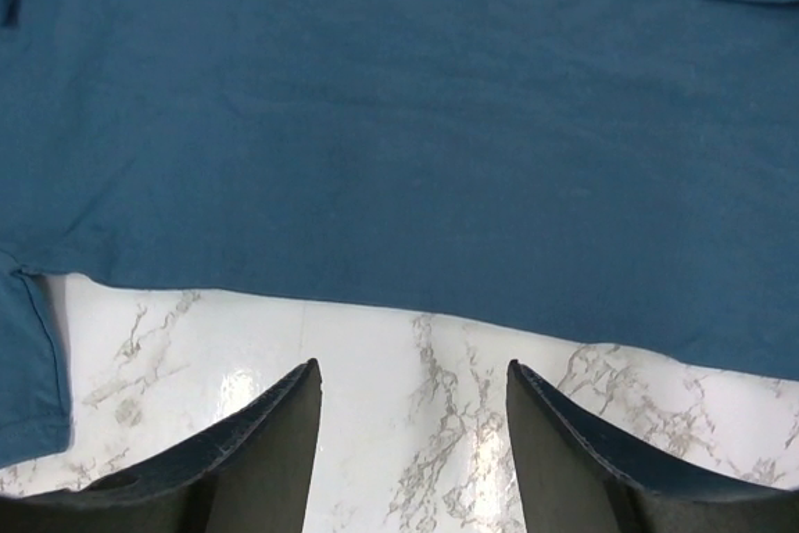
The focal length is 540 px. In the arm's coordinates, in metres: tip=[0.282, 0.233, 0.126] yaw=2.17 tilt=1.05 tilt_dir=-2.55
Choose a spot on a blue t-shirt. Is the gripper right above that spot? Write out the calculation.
Blue t-shirt: pixel (620, 158)
Spot straight below the gripper: (411, 390)
Gap right in the picture ≈ 0.110 m
Gap up in the picture ≈ 0.119 m
Picture right, in the arm's axes = (cos(yaw), sin(yaw)) = (cos(2.17), sin(2.17)) = (-0.564, 0.826)
Picture up, in the arm's axes = (-sin(yaw), cos(yaw)) = (-0.826, -0.564)
Move = gap right * picture right + gap up * picture up = 0.110 * (-0.564, 0.826) + 0.119 * (-0.826, -0.564) = (-0.160, 0.024) m
Goal = tip + move = (0.282, 0.233) + (-0.160, 0.024) = (0.122, 0.257) m
Distance to move = sqrt((-0.160)^2 + 0.024^2) = 0.162 m
Lined up (within 0.02 m)? 0.162 >= 0.02, so no
